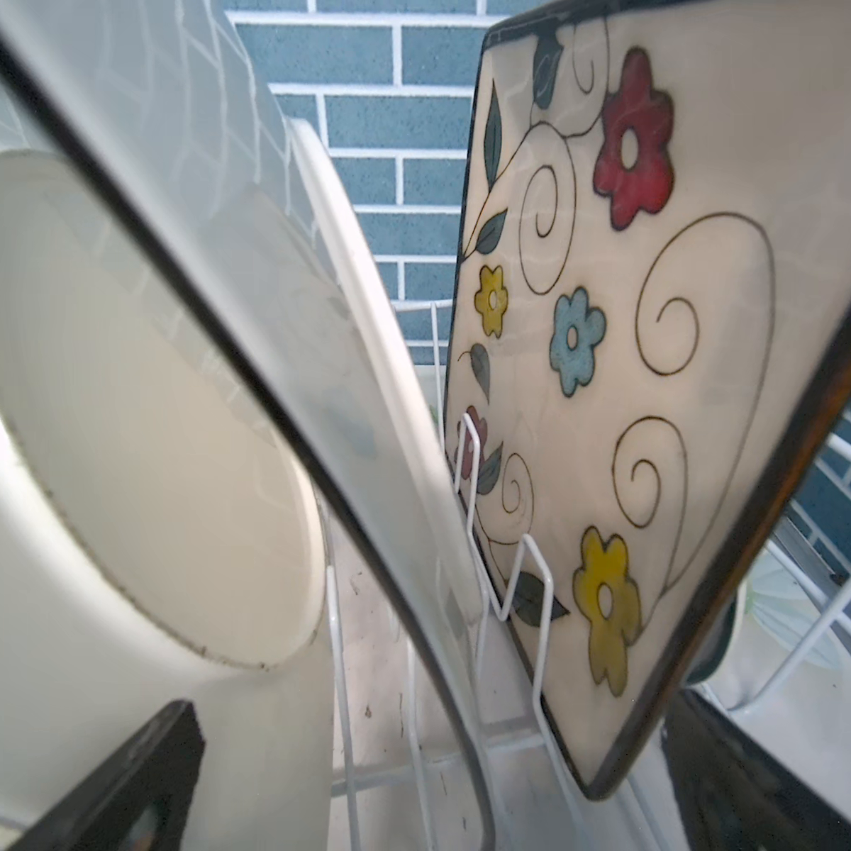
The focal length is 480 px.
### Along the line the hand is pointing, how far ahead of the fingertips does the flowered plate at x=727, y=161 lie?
Approximately 5.4 cm

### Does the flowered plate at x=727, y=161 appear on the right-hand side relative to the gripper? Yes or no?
Yes

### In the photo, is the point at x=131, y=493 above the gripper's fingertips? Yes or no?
Yes

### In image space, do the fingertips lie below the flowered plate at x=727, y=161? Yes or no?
Yes

